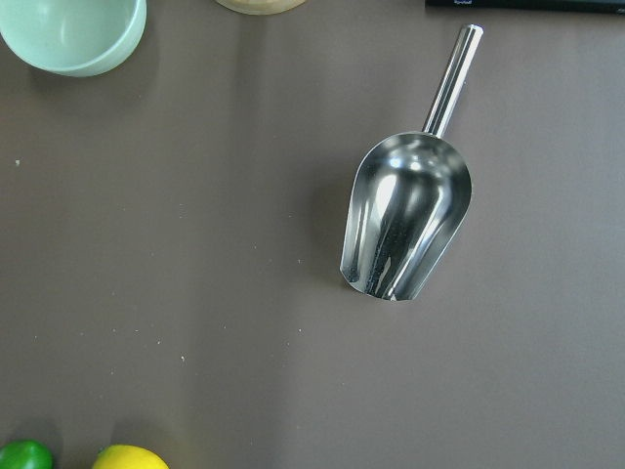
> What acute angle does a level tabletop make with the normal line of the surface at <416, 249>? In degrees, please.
85 degrees.
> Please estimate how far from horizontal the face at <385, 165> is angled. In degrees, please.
31 degrees.
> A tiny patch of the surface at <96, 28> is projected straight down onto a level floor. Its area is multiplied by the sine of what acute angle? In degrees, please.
88 degrees.
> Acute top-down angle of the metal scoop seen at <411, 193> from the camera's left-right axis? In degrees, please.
75 degrees.
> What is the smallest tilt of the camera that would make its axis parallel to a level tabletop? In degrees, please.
84 degrees.
